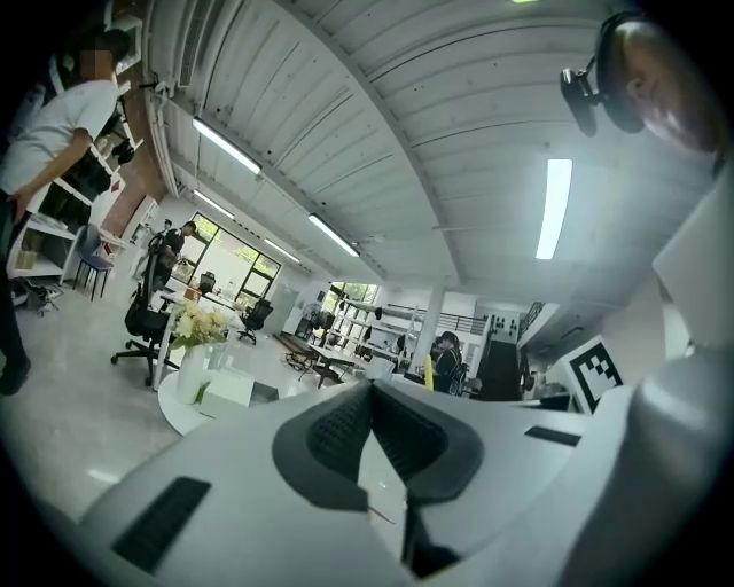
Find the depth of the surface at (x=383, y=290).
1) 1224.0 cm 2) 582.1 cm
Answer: 2
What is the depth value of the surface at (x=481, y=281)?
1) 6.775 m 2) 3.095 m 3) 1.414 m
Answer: 2
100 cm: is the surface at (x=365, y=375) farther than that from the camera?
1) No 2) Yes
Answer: 2
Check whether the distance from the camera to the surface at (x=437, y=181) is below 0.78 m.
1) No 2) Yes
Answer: 1
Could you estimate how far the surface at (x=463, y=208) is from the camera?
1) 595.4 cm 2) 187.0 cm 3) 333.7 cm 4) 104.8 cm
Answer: 2
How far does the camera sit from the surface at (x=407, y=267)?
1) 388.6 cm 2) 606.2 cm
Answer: 1
